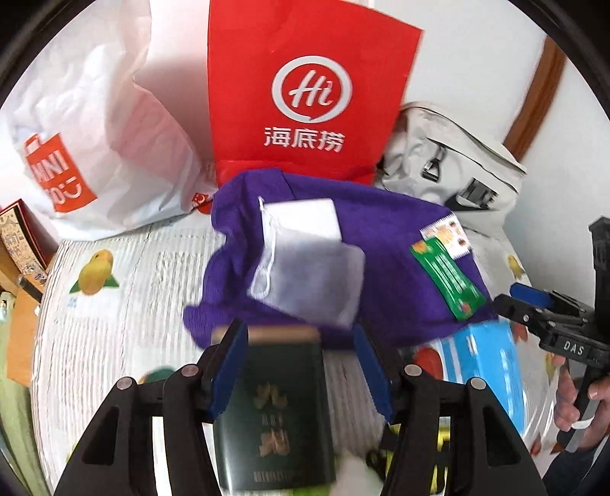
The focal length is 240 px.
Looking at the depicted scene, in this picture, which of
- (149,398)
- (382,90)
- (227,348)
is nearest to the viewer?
(149,398)

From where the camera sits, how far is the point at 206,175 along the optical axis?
0.30 metres

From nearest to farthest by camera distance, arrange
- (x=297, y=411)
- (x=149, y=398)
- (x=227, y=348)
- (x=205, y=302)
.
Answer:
(x=149, y=398) < (x=227, y=348) < (x=297, y=411) < (x=205, y=302)

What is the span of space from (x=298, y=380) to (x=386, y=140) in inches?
11.39

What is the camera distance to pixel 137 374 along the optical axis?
0.546 feet

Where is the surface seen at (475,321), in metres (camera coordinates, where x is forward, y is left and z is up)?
(0.233, -0.225, -0.072)

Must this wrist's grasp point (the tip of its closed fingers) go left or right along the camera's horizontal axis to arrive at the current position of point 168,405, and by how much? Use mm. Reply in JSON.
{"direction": "left", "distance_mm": 41}

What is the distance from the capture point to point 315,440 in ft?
0.39

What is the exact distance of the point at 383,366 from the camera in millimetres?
75

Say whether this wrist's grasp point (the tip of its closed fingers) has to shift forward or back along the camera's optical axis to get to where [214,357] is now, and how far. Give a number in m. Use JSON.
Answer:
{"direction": "back", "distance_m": 0.048}

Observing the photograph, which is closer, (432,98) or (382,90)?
(382,90)

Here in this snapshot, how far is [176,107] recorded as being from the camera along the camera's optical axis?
260 mm

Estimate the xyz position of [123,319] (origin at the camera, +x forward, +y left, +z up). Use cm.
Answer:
(19.1, 18.9, -5.8)

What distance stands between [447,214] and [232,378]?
1.263ft

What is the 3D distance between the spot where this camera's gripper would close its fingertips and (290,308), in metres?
0.09

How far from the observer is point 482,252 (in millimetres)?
345

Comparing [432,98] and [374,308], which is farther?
[432,98]

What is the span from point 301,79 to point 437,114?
0.732ft

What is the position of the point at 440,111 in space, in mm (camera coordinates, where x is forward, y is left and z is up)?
(254, -214, 236)

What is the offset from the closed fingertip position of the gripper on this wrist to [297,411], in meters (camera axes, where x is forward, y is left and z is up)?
(-0.001, 0.002, -0.059)

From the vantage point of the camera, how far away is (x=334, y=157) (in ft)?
0.92

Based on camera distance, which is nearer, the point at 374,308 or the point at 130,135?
the point at 130,135

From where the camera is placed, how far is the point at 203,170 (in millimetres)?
294

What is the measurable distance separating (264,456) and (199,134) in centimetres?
38.6

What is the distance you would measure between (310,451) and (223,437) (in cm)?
5.6

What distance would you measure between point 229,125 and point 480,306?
388mm

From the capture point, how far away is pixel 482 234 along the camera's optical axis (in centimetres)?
38.0
